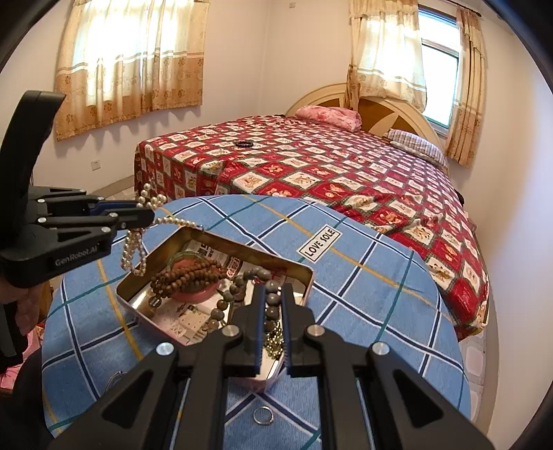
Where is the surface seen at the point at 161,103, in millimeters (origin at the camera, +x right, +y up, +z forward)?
(-992, 1211, 1467)

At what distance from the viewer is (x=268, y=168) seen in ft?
2.045

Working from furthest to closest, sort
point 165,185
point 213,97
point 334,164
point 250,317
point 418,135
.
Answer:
point 213,97
point 418,135
point 165,185
point 334,164
point 250,317

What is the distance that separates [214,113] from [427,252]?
8.143 feet

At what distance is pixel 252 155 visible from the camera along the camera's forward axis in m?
0.713

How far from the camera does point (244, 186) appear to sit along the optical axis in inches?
21.85

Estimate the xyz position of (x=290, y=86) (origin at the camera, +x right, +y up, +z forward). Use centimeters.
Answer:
(25.0, 184.5, 214.1)

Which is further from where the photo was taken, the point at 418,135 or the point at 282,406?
the point at 418,135

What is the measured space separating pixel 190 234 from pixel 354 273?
10.18 inches

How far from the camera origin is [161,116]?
1640 millimetres

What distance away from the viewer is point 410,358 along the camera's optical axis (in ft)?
0.616

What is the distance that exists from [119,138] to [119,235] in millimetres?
1789

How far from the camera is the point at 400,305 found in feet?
0.830

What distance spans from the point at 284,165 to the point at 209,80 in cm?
200.9

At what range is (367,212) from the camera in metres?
0.460

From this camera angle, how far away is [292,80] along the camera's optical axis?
2084 millimetres

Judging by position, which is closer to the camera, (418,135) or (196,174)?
(196,174)

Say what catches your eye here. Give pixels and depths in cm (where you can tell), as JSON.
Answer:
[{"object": "brown bead string", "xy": [187, 275]}, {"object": "box", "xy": [241, 248], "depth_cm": 28.4}, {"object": "bracelet", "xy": [271, 287]}, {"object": "pink bangle", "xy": [197, 294]}, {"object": "red patchwork cover", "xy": [311, 163], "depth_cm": 69.9}]
